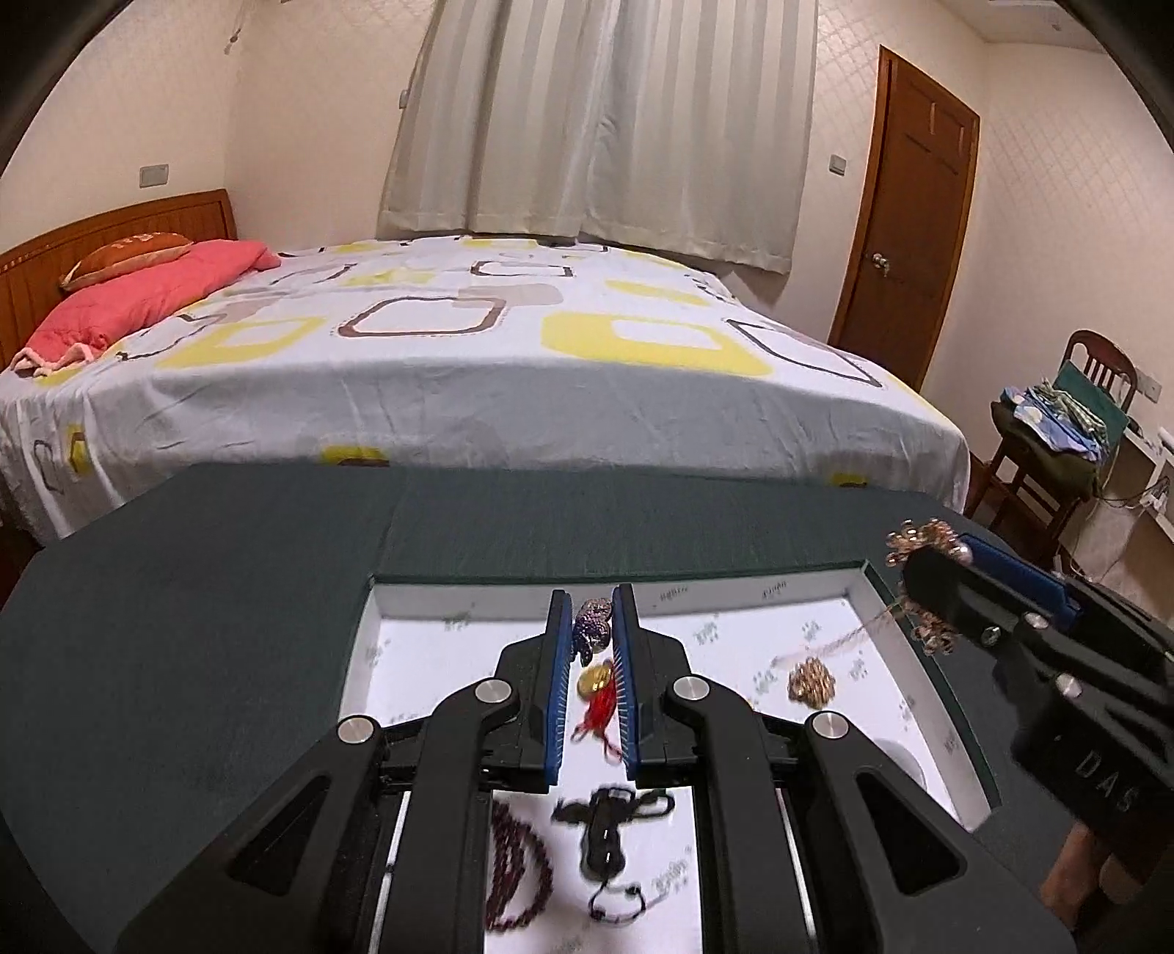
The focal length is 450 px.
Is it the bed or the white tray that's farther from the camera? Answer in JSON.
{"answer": "bed"}

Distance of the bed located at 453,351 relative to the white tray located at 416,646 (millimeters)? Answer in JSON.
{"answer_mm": 306}

